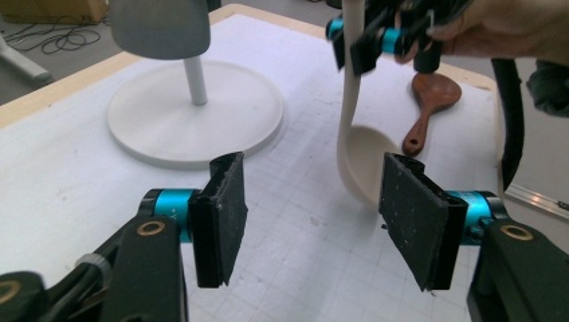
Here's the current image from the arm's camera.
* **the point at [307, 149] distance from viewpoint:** 13 inches.
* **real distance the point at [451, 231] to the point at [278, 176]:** 10 inches.
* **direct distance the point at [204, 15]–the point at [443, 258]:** 10 inches.
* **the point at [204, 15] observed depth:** 10 inches.
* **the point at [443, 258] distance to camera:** 3 inches.
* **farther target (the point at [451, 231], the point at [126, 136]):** The point at [126, 136].
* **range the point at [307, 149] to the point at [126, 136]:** 8 inches.
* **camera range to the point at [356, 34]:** 7 inches.
